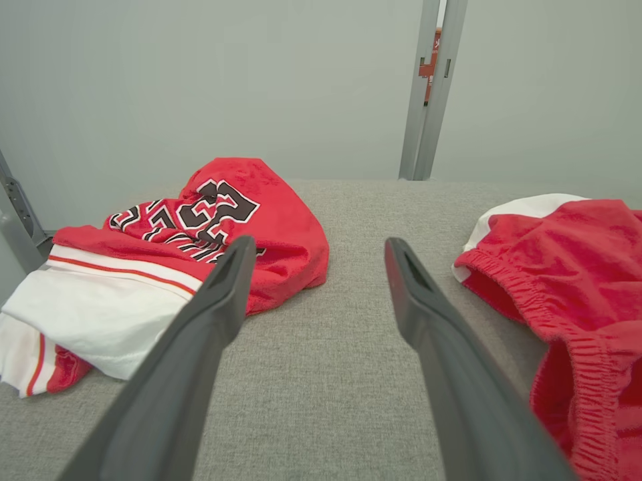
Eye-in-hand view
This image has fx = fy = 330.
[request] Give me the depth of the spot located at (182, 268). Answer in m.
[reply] 0.244 metres
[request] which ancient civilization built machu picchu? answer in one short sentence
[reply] machu picchu was built by the inca.
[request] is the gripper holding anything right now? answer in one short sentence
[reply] no, the gripper is open and isn't holding anything.
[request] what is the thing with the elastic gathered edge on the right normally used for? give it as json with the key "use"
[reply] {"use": "wearing"}
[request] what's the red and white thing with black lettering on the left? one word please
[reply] clothing
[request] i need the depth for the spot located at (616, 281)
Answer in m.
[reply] 0.217 metres
